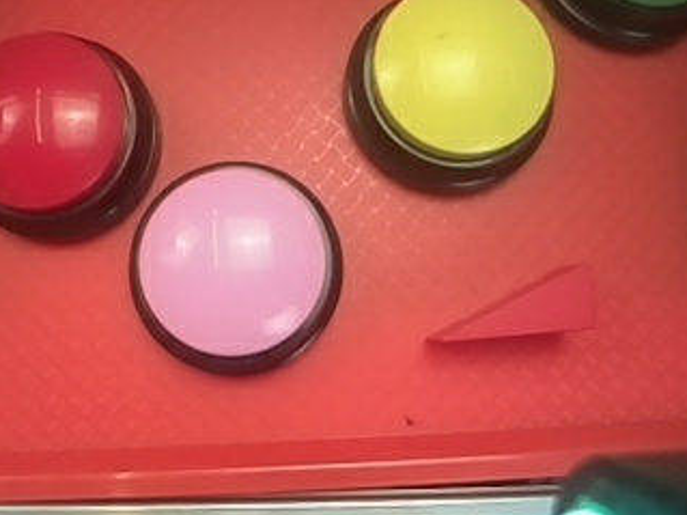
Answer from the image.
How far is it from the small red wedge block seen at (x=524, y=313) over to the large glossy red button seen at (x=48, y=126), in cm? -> I'd say 19.9 cm.
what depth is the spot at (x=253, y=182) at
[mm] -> Roughly 277 mm from the viewpoint.
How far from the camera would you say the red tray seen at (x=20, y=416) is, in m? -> Close to 0.288 m.
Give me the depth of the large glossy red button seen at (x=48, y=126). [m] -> Approximately 0.267 m.
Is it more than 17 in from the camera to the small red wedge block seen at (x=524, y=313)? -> nope
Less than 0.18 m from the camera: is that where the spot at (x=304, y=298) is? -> nope
